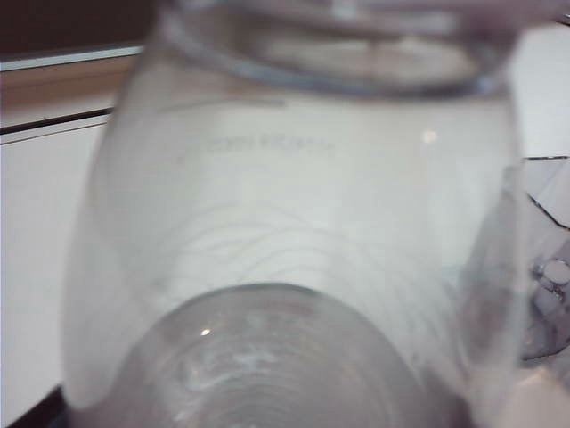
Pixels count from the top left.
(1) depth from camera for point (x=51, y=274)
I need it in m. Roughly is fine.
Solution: 0.25
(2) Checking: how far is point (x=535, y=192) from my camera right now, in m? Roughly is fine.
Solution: 0.24
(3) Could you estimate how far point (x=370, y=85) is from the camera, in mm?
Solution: 519
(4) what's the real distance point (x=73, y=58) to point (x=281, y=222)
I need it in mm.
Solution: 359
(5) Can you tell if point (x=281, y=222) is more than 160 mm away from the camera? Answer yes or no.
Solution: Yes.
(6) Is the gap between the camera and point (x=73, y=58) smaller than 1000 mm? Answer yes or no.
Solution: Yes.
